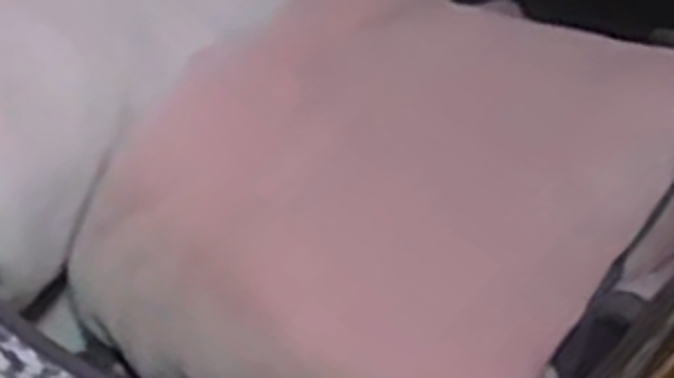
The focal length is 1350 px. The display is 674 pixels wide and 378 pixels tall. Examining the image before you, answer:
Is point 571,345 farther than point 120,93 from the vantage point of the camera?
No

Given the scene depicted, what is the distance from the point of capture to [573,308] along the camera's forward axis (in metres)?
0.459

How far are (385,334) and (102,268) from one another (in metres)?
0.119

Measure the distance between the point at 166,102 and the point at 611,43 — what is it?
17.3cm

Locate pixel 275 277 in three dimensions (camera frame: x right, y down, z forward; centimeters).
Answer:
(-2.1, 3.1, 46.9)

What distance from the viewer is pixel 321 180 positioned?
484 millimetres

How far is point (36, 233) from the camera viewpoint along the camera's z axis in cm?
49.4

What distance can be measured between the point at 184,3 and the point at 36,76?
67mm

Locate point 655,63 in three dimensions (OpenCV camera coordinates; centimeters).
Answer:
(12.3, -4.9, 51.7)

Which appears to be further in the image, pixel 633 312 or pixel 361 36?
pixel 361 36

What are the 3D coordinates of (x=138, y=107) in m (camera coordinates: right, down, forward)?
(-0.074, -0.031, 0.513)

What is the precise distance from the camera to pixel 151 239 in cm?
50.0

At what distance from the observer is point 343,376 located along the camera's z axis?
454 mm

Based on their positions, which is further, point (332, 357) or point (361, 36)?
point (361, 36)

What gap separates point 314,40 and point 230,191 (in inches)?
2.71

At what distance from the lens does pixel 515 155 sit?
49.1cm

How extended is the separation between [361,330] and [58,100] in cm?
14.5

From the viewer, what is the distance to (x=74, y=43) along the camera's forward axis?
514 mm

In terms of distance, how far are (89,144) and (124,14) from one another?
55mm

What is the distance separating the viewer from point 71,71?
0.510 metres

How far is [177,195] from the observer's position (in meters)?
0.497
